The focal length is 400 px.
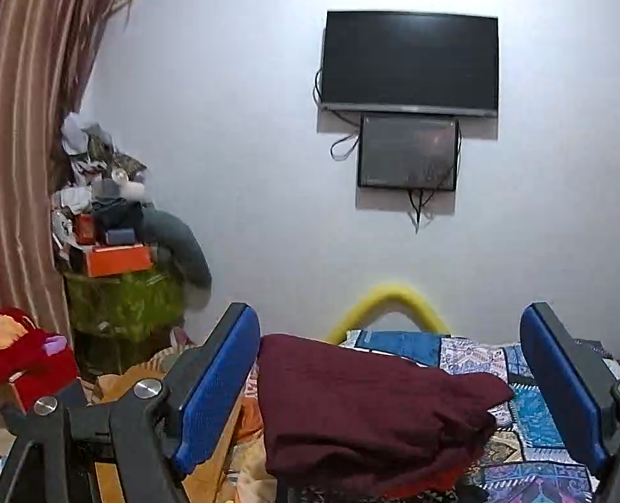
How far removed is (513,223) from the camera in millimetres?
1508

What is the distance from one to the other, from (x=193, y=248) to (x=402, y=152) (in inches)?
38.04

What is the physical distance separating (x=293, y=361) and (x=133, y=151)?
168.2 cm

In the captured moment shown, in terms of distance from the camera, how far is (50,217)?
147.9 cm

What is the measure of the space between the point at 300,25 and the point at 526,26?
1.01 metres

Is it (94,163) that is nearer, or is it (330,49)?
(330,49)

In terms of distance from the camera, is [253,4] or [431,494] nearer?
[431,494]

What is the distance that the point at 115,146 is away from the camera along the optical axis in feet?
5.89

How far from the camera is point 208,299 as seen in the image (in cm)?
185.3

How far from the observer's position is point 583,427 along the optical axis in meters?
0.07

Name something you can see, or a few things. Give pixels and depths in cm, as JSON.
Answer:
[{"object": "black flat television", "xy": [409, 62], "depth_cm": 140.3}, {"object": "folded maroon fabric garment", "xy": [369, 417], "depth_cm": 38.1}, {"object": "blue patchwork quilt", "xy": [537, 497], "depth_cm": 44.4}]

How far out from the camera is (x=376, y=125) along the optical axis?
1.48 m

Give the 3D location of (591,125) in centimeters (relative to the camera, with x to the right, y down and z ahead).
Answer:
(121.5, -53.6, 133.8)

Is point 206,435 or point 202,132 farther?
point 202,132

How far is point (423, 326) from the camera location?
1646 mm

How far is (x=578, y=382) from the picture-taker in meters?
0.07

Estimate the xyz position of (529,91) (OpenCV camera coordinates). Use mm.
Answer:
(907, -671, 1376)

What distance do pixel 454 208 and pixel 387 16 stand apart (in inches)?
33.64
